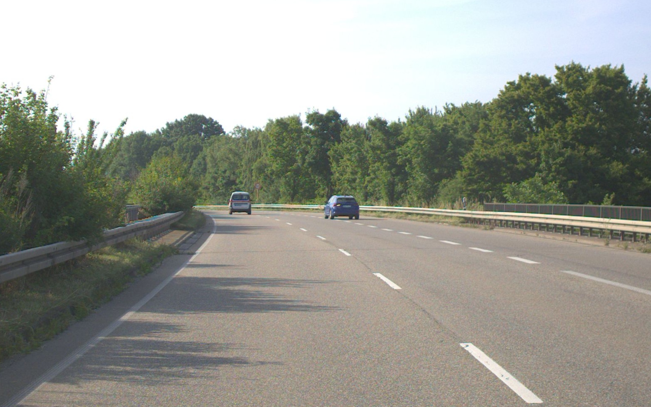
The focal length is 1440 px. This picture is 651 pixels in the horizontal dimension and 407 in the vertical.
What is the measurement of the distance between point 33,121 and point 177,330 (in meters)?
5.95

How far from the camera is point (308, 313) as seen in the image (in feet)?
59.0

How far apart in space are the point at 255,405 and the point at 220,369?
2.04 m

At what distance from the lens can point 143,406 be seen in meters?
10.3

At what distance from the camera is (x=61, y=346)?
14164 millimetres

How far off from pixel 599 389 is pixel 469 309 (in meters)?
7.46

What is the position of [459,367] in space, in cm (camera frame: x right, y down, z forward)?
(116, 141, 1253)

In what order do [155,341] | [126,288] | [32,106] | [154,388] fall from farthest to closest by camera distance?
1. [126,288]
2. [32,106]
3. [155,341]
4. [154,388]

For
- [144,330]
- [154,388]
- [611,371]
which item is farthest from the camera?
[144,330]

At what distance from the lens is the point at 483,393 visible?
1106 centimetres

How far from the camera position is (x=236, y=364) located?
499 inches

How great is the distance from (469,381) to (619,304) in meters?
8.40

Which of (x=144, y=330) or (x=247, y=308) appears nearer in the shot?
(x=144, y=330)

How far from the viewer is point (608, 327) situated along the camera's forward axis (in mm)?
16484

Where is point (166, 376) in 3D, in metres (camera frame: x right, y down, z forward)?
(-1.31, 1.42, 11.91)

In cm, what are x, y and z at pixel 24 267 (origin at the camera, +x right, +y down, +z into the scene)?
(-351, 74, 1679)

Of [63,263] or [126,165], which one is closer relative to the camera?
[63,263]

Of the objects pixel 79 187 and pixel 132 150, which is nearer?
pixel 79 187

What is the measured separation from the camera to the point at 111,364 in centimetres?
1267

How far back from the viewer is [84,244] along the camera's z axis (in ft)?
68.2

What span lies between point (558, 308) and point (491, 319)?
1.73 meters

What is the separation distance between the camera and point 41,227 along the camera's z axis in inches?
674

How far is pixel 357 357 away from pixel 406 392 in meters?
2.37
